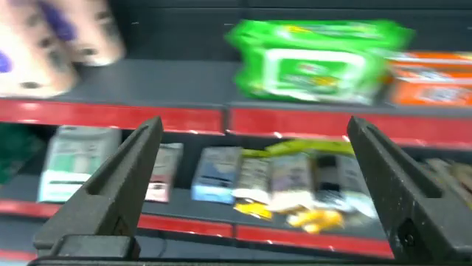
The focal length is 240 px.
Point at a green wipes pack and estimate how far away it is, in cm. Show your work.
Position in the image: (315, 61)
Opposite edges: (318, 21), (319, 101)
Span in the image = sqrt((319 - 318)**2 + (101 - 21)**2) = 80 px
Real span ~ 10.6 cm
Distance from the camera = focal length * real span / span in the image = 240 * 10.6 / 80 = 31.8 cm
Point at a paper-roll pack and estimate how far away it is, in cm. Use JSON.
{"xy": [81, 19], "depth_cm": 41.9}
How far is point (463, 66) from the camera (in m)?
0.34
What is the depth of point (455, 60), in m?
0.35
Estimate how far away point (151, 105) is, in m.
0.38
